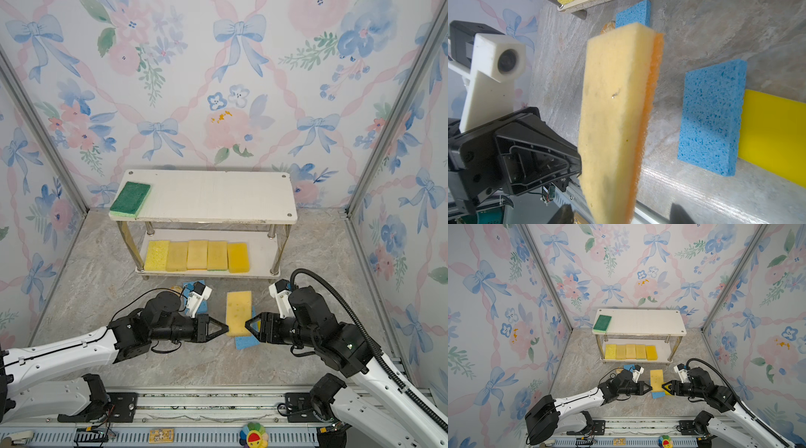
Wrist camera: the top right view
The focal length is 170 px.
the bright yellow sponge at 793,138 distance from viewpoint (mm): 171
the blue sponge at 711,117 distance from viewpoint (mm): 210
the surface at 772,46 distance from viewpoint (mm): 209
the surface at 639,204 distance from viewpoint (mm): 305
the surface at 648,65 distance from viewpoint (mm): 92
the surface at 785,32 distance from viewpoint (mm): 204
